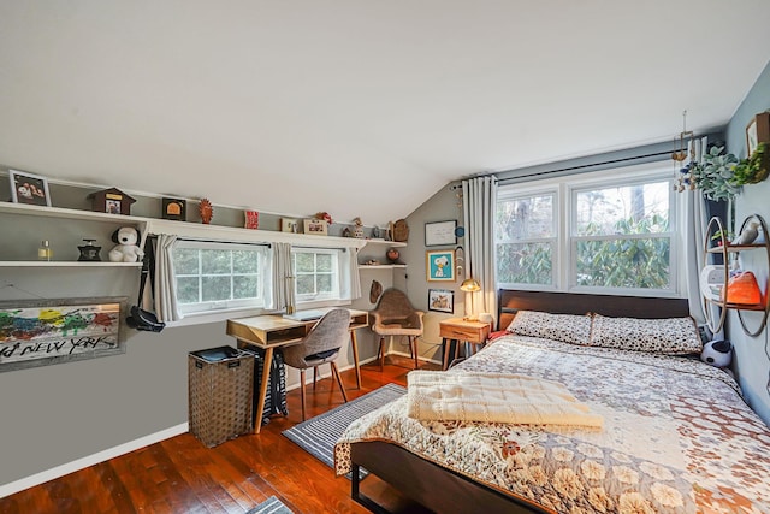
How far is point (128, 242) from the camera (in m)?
2.16
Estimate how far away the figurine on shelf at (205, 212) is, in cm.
256.8
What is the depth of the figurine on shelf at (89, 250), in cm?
202.5
